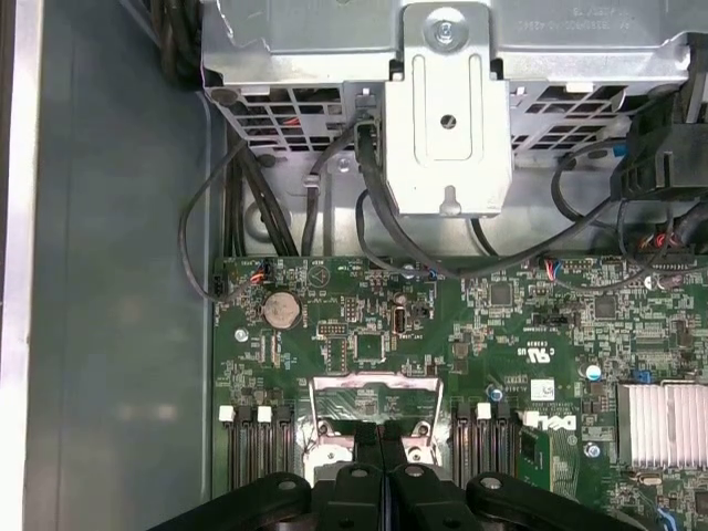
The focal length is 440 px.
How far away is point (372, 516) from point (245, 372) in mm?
173

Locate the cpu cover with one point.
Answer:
[377, 388]

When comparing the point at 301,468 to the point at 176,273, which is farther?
the point at 301,468

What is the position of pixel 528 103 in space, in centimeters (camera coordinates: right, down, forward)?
(7.8, -7.4, 19.3)

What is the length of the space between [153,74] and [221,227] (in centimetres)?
10.0

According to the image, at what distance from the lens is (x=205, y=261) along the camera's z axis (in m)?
0.243

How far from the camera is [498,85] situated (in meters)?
0.170

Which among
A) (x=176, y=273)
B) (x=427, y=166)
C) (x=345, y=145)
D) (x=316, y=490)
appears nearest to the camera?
(x=316, y=490)

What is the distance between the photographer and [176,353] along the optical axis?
0.677 feet

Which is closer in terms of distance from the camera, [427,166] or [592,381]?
[427,166]

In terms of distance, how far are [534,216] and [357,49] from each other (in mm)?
149

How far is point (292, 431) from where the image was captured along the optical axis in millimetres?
242

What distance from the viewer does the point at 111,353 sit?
14.5 cm

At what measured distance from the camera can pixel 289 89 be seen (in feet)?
0.591

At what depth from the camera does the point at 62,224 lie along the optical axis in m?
0.116

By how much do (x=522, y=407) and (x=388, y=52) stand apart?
0.193 meters

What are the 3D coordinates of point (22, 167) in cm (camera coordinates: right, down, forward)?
(-7.8, -2.4, 10.3)

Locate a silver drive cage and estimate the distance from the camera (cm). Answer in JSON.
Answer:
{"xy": [448, 111], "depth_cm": 16.9}

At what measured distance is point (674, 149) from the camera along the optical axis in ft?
0.567
